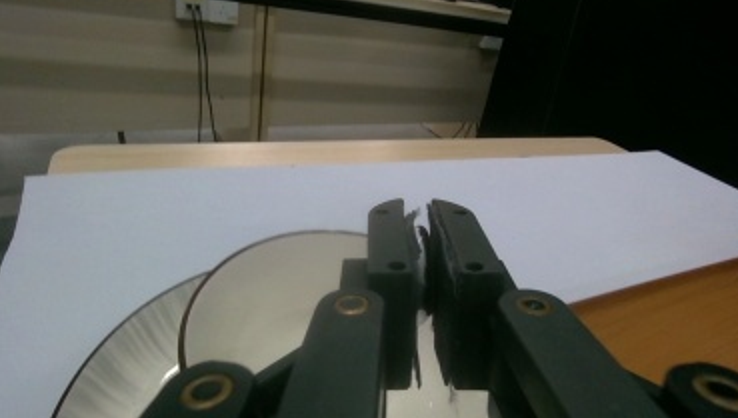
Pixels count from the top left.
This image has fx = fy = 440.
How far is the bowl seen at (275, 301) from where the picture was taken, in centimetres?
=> 18 cm.
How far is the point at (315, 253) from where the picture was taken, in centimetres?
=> 19 cm.
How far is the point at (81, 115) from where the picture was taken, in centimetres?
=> 118 cm.
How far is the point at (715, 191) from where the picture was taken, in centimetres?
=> 56 cm.
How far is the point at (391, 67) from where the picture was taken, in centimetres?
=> 157 cm.
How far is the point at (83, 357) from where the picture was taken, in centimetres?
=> 21 cm.
